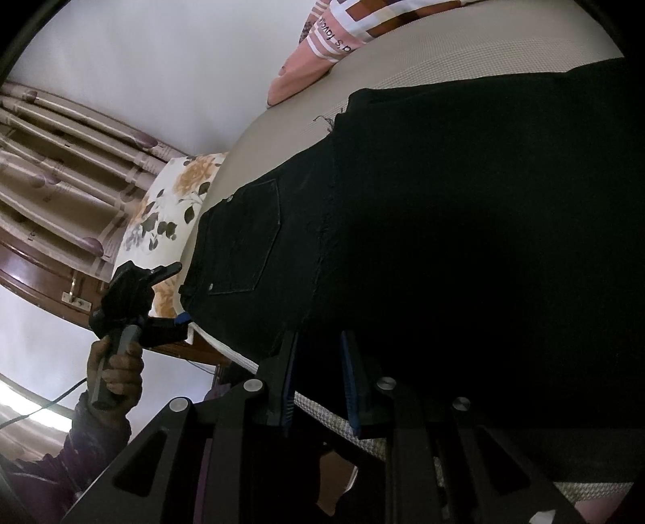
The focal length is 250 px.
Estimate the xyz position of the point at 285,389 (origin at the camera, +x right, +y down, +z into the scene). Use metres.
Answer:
(-0.012, 0.040, 0.077)

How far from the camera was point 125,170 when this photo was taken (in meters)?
0.764

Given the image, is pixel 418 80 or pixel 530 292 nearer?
pixel 530 292

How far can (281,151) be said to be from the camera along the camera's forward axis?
1.084ft

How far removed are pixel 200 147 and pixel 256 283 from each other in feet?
3.568

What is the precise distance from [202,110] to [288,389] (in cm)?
101.5

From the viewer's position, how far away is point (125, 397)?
0.207 m

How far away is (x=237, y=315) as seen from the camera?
0.683ft

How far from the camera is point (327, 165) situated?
167mm

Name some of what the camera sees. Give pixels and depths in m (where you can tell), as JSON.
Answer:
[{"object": "floral pillow", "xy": [169, 218], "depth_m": 0.651}, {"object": "wooden headboard", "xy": [42, 274]}]

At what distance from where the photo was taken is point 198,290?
292mm

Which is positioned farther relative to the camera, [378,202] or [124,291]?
[124,291]

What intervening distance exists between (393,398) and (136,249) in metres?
0.862

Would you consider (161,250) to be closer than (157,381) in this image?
Yes

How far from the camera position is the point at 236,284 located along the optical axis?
22.3cm

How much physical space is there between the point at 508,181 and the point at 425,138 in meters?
0.052

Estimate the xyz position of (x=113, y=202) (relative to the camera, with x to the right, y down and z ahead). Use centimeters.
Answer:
(-89.1, -30.6, 75.7)

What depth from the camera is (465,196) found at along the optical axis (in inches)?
3.58
